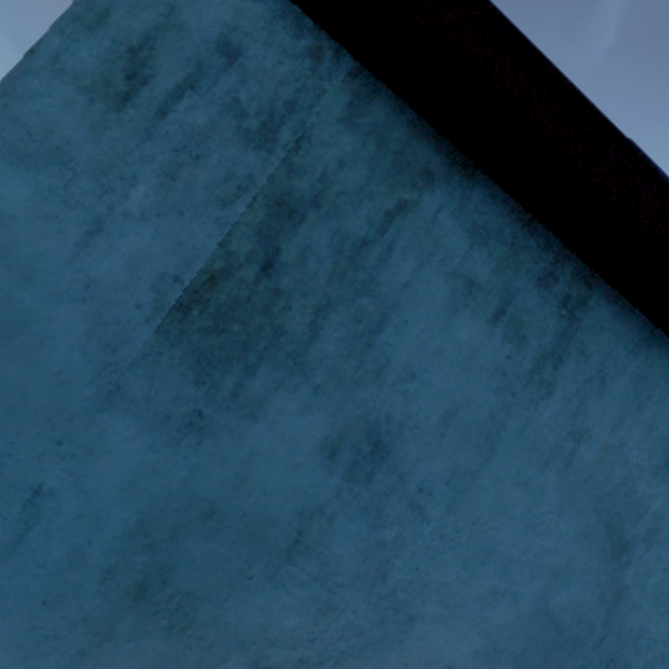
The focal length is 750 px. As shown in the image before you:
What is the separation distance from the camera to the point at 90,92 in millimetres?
1386

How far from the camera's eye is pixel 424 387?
163 cm

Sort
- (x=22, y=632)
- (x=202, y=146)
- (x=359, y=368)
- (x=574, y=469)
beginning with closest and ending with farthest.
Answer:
(x=22, y=632), (x=202, y=146), (x=359, y=368), (x=574, y=469)

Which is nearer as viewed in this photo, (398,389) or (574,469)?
(398,389)

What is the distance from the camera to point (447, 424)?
1.65 m

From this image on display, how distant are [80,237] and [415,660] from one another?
1.10 metres

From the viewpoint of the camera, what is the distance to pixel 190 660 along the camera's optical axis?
144cm

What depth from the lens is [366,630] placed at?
1.57 m

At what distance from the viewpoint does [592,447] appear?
1.79 metres

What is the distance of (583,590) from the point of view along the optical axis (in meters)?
1.77

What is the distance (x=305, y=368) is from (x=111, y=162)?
0.56 m

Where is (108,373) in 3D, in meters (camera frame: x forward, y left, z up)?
(1.39, 0.43, -0.07)

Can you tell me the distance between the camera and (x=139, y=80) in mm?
1421

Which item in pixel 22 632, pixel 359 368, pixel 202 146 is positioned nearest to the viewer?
pixel 22 632

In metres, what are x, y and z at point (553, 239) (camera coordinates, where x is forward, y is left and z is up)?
(1.77, -0.51, 0.23)

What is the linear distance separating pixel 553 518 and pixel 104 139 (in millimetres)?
1269

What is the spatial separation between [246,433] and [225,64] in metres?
0.75

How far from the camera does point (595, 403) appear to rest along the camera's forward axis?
5.90ft

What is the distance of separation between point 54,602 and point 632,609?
1289mm

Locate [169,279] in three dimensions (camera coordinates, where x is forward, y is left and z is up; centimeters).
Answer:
(144, 32, 11)

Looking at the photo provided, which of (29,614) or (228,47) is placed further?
(228,47)

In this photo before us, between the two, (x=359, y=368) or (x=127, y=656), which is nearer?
(x=127, y=656)

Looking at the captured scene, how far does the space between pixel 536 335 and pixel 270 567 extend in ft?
2.57
